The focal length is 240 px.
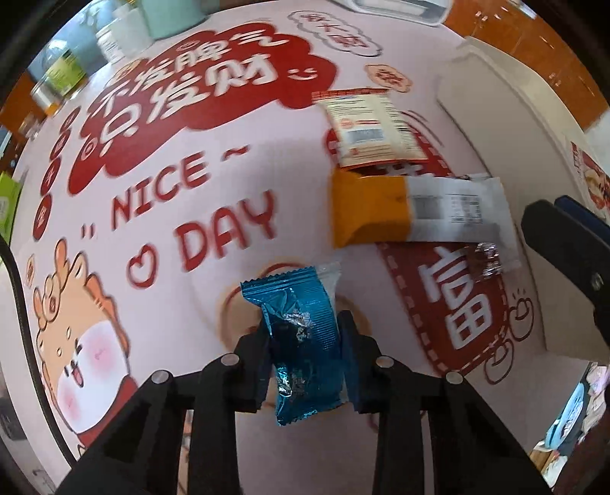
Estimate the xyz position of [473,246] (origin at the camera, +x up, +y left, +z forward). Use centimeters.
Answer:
(0.8, -11.5, 12.8)

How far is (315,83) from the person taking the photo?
0.17 meters

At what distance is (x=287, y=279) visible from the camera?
106 millimetres

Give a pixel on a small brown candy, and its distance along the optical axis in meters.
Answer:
(486, 259), 0.124 meters

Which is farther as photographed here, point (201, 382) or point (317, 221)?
point (317, 221)

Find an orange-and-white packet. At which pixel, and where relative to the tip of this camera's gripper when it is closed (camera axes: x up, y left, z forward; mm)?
(412, 209), offset (60, -58, -17)

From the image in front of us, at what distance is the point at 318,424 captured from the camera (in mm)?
110

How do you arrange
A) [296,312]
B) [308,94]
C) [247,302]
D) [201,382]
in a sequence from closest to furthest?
[201,382] < [296,312] < [247,302] < [308,94]

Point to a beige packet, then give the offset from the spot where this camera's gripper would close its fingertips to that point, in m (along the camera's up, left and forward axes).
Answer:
[371, 129], offset (0.122, -0.047, 0.007)

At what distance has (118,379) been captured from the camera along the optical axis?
0.356ft

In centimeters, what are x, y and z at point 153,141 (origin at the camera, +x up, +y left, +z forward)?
(9.9, 12.8, 15.1)

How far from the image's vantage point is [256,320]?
123 millimetres

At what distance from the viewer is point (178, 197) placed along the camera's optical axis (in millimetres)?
139

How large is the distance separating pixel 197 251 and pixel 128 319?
0.227 ft

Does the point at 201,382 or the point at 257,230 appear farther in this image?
the point at 257,230

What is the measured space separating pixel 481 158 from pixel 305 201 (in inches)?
6.59

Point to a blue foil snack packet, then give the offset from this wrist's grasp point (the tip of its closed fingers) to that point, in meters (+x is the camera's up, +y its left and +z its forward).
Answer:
(289, 297), offset (0.017, 0.006, -0.028)

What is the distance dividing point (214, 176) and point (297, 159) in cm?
5.6

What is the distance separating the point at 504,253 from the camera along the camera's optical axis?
0.390 ft

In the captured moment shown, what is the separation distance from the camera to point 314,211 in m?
0.14

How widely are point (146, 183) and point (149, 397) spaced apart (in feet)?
0.49
